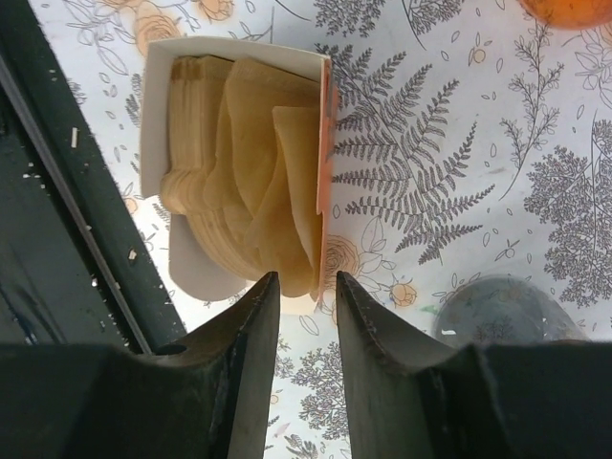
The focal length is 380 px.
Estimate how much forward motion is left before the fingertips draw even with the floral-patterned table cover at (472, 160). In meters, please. 0.112m.
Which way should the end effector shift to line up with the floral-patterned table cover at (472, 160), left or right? Right.
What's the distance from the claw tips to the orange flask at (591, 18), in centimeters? 23.9cm.
